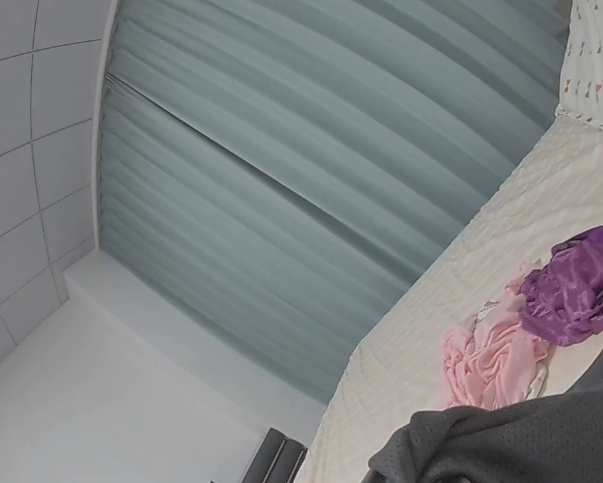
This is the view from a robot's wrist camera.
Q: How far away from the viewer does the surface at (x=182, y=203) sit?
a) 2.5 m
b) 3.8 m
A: a) 2.5 m
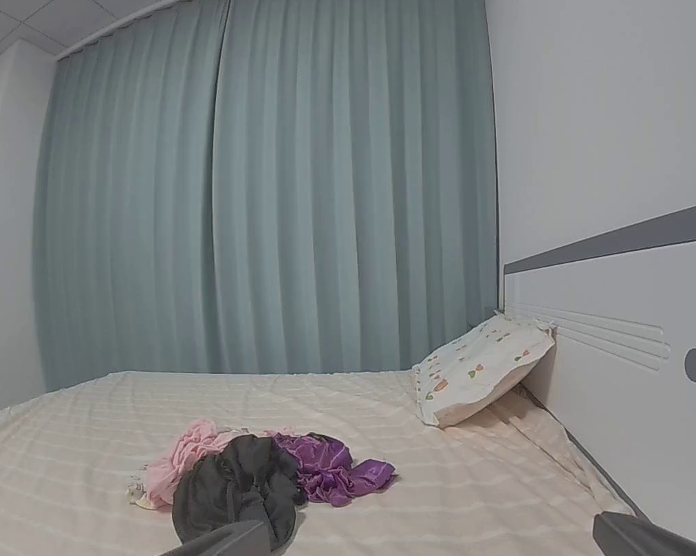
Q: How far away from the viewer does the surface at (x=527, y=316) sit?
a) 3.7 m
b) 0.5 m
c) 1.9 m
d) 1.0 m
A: d) 1.0 m
